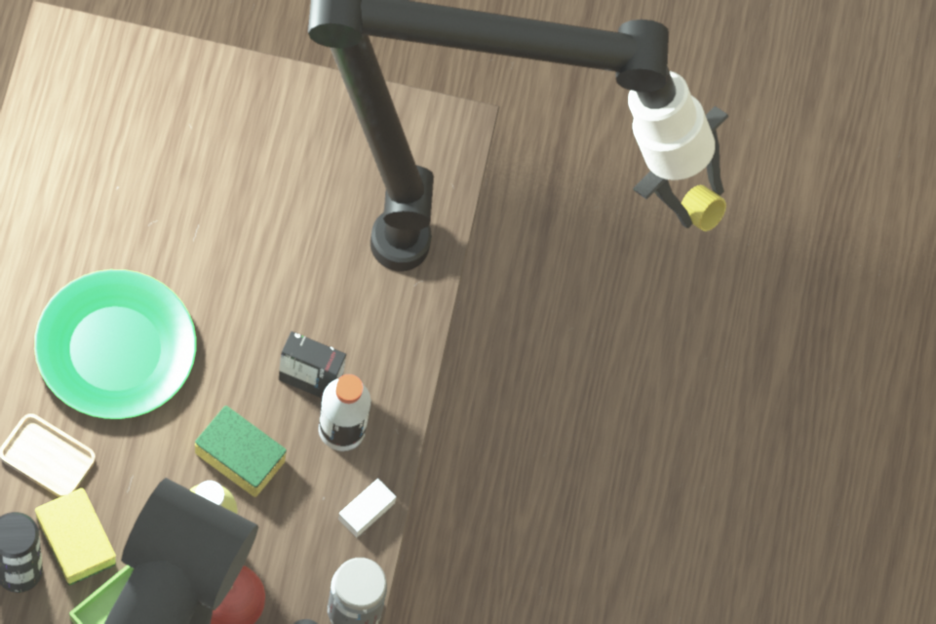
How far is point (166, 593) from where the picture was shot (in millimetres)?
2820

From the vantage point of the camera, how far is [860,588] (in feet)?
14.328

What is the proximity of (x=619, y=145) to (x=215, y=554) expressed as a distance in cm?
189.4

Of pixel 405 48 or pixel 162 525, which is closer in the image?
pixel 162 525

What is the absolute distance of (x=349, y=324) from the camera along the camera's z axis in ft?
11.821

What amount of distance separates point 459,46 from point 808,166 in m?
1.542

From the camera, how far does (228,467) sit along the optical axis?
3.483m

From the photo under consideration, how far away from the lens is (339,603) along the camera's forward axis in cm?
337.8

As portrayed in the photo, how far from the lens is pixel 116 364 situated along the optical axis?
3552 mm

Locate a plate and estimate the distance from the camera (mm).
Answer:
[115, 343], 3561 mm

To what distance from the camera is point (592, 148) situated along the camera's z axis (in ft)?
15.056

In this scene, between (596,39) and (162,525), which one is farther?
(596,39)

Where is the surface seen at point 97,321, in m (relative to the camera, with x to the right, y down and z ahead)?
(-0.430, 0.011, 3.570)

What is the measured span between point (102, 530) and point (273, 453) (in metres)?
0.211

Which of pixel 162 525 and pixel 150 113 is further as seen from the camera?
pixel 150 113

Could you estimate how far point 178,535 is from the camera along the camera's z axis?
282.2 centimetres

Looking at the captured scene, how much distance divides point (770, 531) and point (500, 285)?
1.742ft

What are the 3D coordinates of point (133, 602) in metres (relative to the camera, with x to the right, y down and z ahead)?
(-0.307, 0.266, 2.821)
